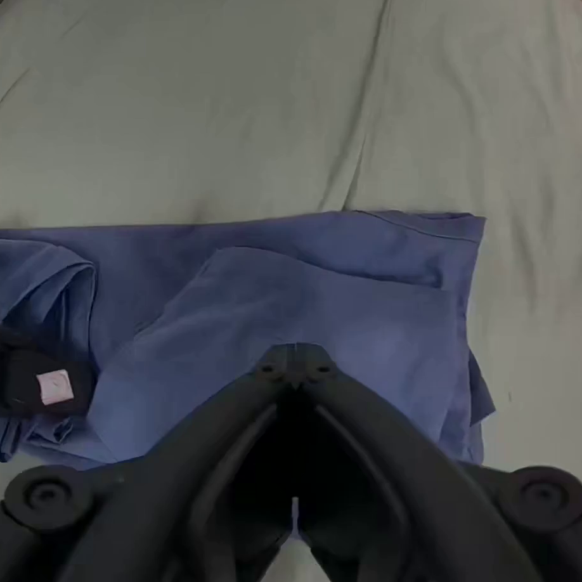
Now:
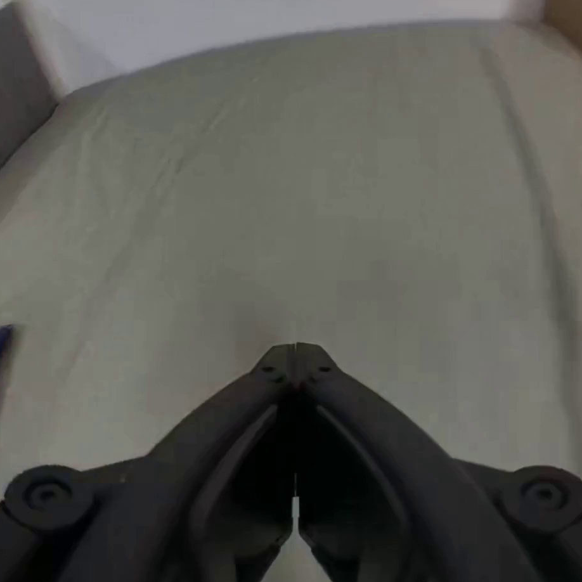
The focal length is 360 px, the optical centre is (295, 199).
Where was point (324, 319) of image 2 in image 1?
[106, 148]
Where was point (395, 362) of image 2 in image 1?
[144, 187]
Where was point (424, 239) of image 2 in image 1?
[223, 81]
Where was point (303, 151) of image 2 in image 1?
[163, 13]
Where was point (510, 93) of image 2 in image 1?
out of view
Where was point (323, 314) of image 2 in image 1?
[107, 144]
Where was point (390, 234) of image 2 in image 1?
[195, 77]
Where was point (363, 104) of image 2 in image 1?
out of view
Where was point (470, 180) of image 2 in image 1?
[304, 32]
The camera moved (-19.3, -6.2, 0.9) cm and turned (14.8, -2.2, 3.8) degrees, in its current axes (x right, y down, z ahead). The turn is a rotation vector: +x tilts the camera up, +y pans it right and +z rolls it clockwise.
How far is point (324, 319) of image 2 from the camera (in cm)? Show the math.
Same point in image 1: (106, 148)
Lens distortion: too large to triangulate
Depth ~ 30.7 cm
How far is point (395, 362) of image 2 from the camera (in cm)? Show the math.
Same point in image 1: (144, 187)
Lens distortion: too large to triangulate
Depth ~ 26.7 cm
